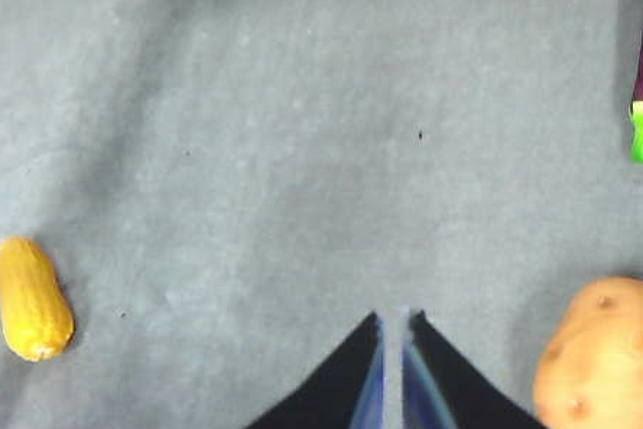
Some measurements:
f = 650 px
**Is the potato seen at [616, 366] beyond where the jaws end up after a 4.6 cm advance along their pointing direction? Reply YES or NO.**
YES

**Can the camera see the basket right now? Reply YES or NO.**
NO

